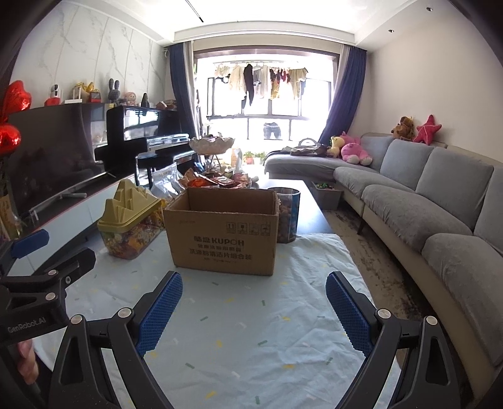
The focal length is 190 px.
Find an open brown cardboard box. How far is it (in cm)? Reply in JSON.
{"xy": [223, 234], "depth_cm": 37.0}
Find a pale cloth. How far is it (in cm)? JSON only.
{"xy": [251, 315], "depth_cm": 31.5}
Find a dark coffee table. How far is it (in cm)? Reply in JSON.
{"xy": [308, 208], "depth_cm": 78.6}
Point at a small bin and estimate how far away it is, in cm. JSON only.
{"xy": [327, 195], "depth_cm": 173.5}
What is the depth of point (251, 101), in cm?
293.5
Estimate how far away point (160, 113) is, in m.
2.120
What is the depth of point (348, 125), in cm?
244.7
